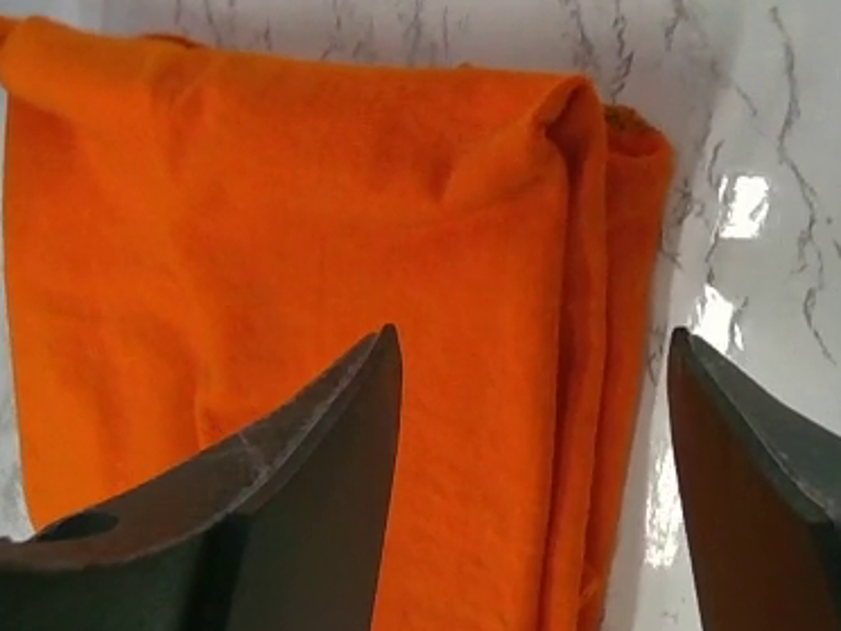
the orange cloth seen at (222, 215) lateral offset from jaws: 78 millimetres to the left
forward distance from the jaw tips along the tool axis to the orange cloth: 67 millimetres
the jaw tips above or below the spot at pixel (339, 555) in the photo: above
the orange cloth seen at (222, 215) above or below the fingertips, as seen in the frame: above
